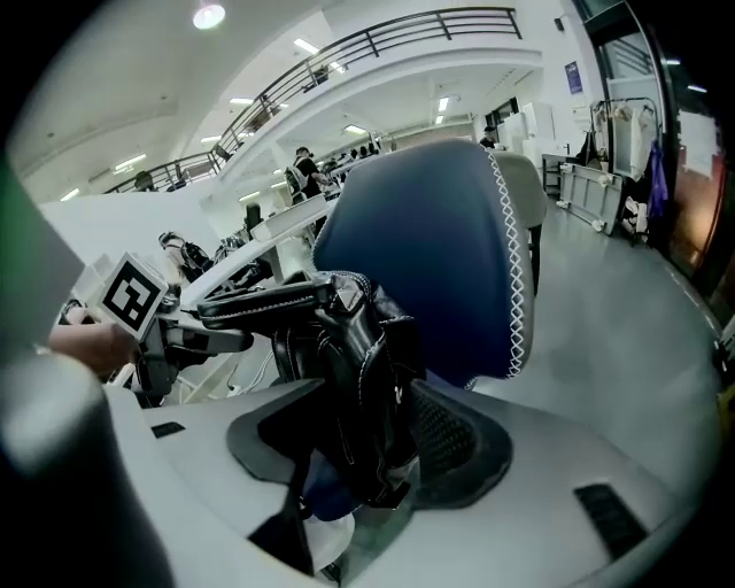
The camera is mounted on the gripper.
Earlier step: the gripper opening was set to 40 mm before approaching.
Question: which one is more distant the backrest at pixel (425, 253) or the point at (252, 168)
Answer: point at (252, 168)

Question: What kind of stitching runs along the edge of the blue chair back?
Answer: White criss-cross stitching

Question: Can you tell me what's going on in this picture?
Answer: A gripper is at a black leather-like bag in front of a blue chair, in a large bright indoor space with people working in the background and a railed balcony above.

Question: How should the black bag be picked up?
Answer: Gently, by its top edge

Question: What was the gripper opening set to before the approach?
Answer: It was set to 40 mm.

